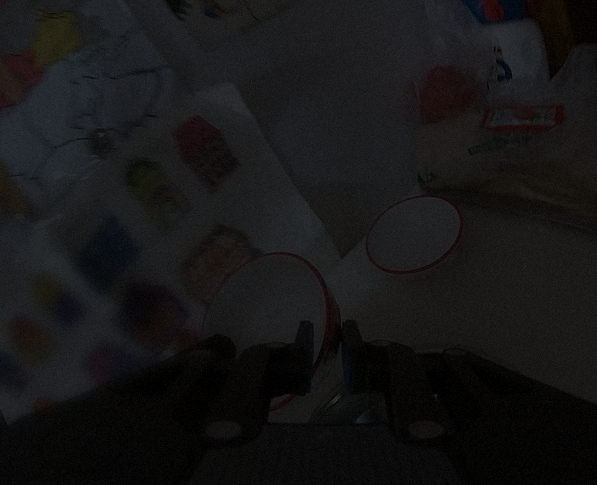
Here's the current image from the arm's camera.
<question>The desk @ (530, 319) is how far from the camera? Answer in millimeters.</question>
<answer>206 mm</answer>
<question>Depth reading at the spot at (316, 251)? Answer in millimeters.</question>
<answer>341 mm</answer>
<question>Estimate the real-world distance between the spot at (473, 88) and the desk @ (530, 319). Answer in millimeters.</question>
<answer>223 mm</answer>
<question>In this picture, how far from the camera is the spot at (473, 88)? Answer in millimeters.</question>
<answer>283 mm</answer>
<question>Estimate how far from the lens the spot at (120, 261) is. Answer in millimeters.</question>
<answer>260 mm</answer>
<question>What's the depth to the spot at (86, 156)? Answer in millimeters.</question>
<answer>222 mm</answer>
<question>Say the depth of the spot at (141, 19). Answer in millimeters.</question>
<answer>204 mm</answer>
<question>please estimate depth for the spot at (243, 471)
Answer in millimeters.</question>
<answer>45 mm</answer>
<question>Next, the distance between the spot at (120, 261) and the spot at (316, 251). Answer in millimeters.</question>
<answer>185 mm</answer>
